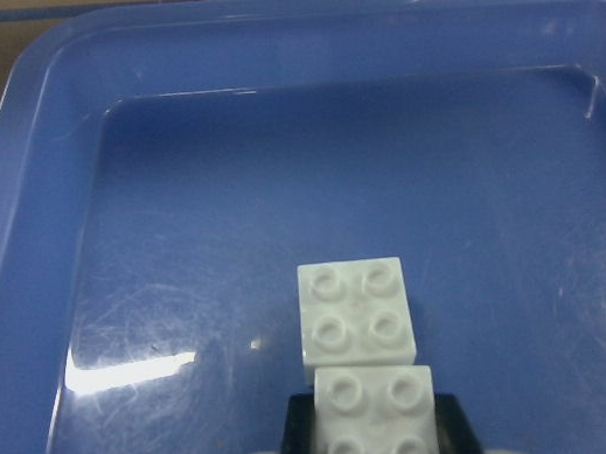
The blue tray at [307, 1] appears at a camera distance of 0.226 m.
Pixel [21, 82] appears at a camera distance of 0.208 m.
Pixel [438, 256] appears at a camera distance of 0.190 m.
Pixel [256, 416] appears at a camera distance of 0.162 m.
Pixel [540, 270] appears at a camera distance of 0.184 m.
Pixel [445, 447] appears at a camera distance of 0.132 m.
